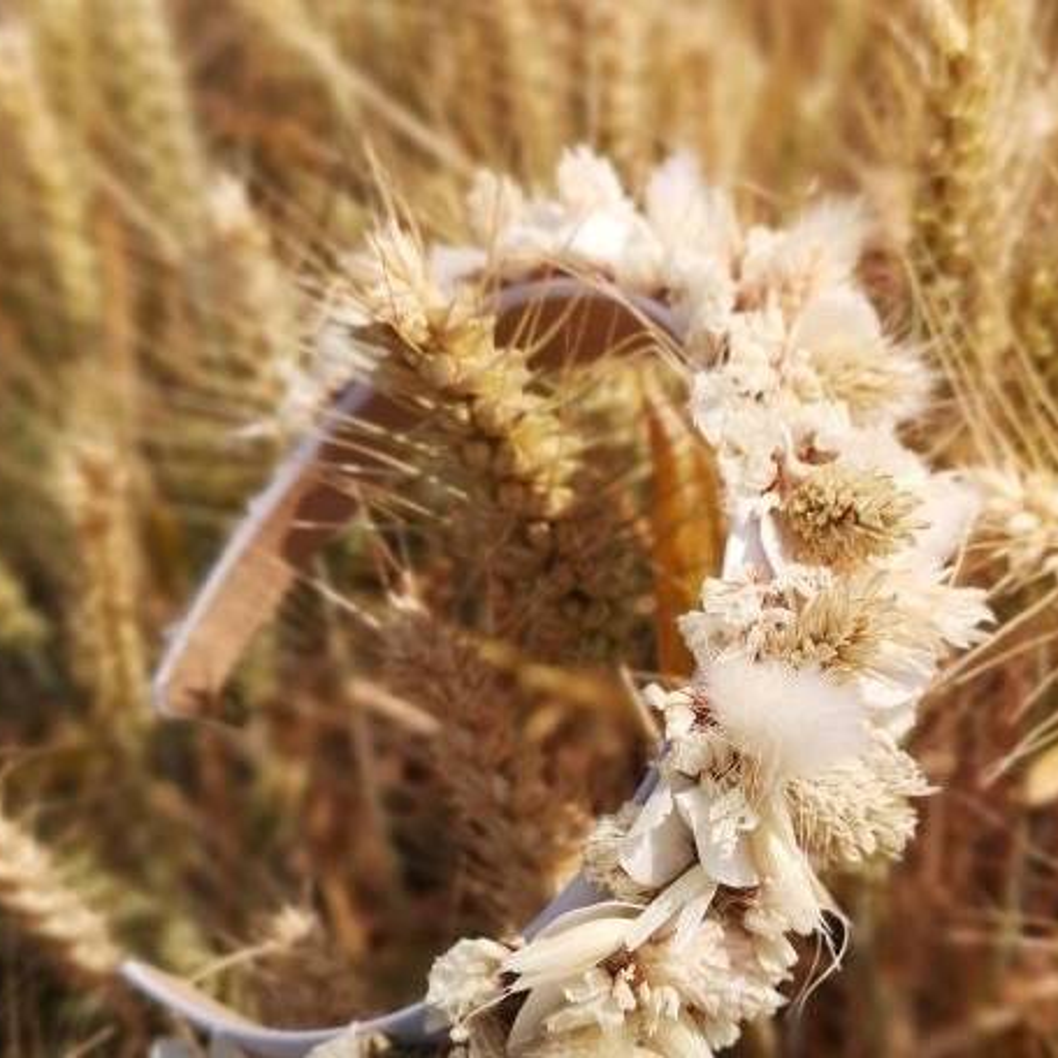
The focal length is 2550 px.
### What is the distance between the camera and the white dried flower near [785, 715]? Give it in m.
0.399

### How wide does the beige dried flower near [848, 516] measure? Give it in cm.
2.1

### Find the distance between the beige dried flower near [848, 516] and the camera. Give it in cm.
42.2

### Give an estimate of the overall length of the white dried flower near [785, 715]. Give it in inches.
1.1

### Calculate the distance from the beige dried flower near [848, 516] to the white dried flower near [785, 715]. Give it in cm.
4.1

